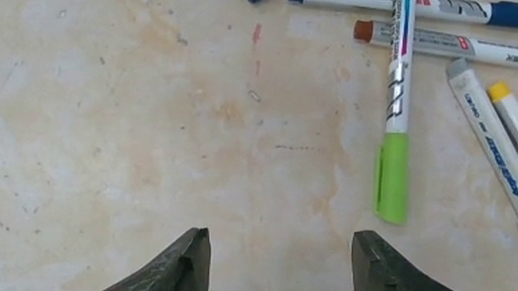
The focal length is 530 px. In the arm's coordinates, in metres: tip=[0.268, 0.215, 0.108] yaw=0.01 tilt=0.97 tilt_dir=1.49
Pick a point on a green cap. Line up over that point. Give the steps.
Green cap: pixel (392, 160)
Spot straight below the gripper: (255, 232)
Error right in the picture ≈ 0.061 m
Error up in the picture ≈ 0.033 m
Picture right, in the arm's axes = (cos(yaw), sin(yaw)) = (cos(0.01), sin(0.01)) = (1.000, 0.010)
Picture up, in the arm's axes = (-sin(yaw), cos(yaw)) = (-0.010, 1.000)
Move = error right × picture right + error up × picture up = 0.061 × (1.000, 0.010) + 0.033 × (-0.010, 1.000) = (0.061, 0.034) m
Target = tip + move = (0.268, 0.215) + (0.061, 0.034) = (0.329, 0.249) m
Length of the move = √(0.061² + 0.034²) = 0.070 m
Lined up to begin with (within 0.02 m)? 0.070 ≥ 0.02, so no
